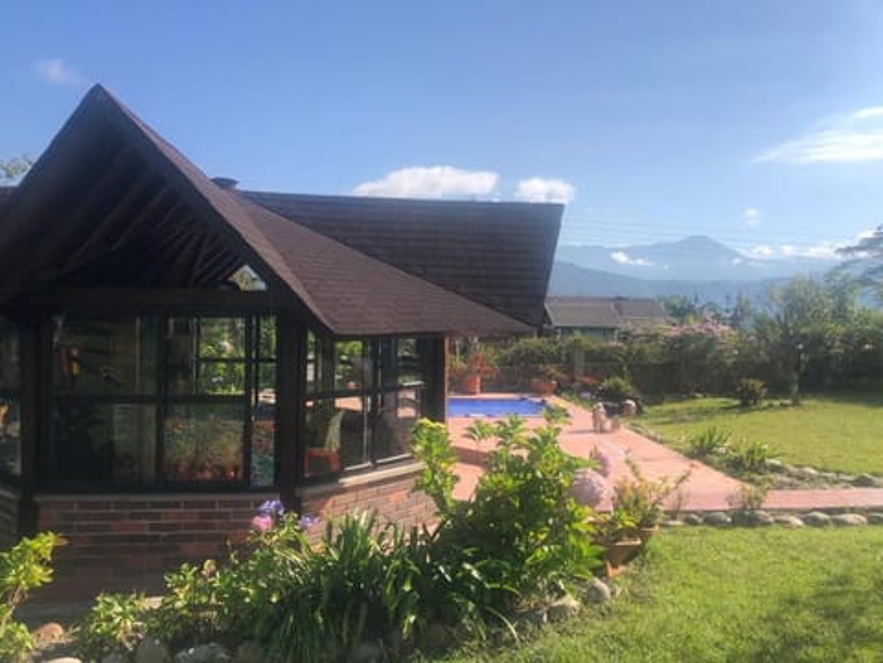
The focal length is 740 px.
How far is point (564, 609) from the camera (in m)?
5.50
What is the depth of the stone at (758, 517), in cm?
841.4
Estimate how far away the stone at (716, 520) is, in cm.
843.8
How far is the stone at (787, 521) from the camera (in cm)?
843.0
